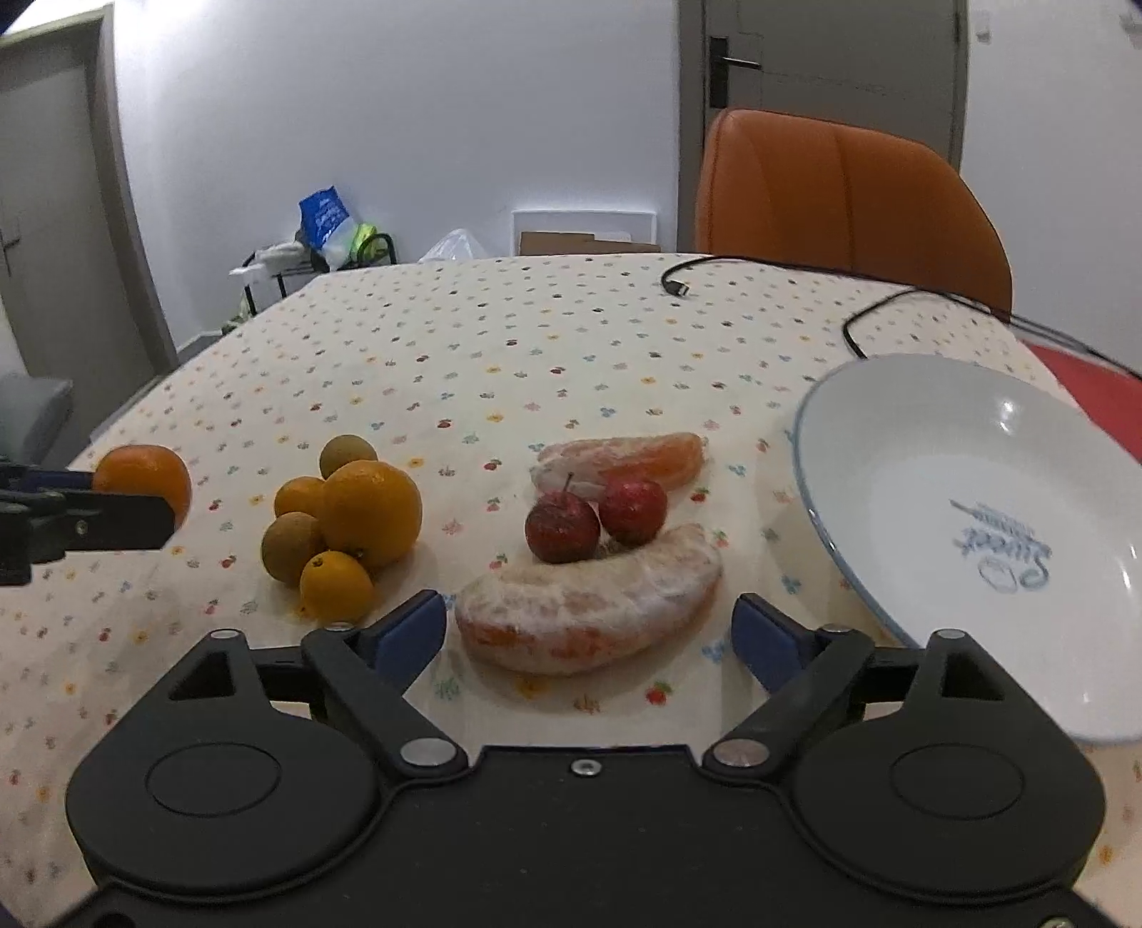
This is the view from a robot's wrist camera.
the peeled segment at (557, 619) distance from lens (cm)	14.3
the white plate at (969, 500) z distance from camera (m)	0.195
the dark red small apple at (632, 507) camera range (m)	0.181
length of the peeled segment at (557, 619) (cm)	7.9
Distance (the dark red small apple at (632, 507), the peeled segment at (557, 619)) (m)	0.054
